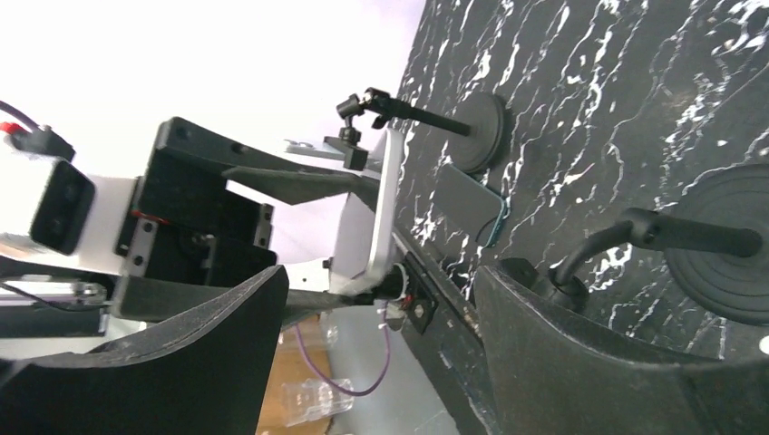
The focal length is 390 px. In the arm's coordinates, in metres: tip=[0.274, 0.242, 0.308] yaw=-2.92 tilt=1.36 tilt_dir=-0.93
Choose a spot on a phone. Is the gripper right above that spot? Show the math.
Phone: at (473, 207)
Spot straight below the gripper: (578, 285)
Error right in the image ≈ -0.275 m
Error up in the image ≈ 0.134 m
Image right, in the arm's axes = (cos(yaw), sin(yaw)) = (cos(-2.92), sin(-2.92)) = (-0.976, -0.220)
Image up, in the arm's axes = (-sin(yaw), cos(yaw)) = (0.220, -0.976)
Move = error right × image right + error up × image up = -0.275 × (-0.976, -0.220) + 0.134 × (0.220, -0.976) = (0.298, -0.070) m
Goal = tip + move = (0.274, 0.242) + (0.298, -0.070) = (0.572, 0.172) m
Distance to move = √(0.298² + (-0.070)²) = 0.306 m
Lined up (within 0.02 m)? 0.306 ≥ 0.02, so no
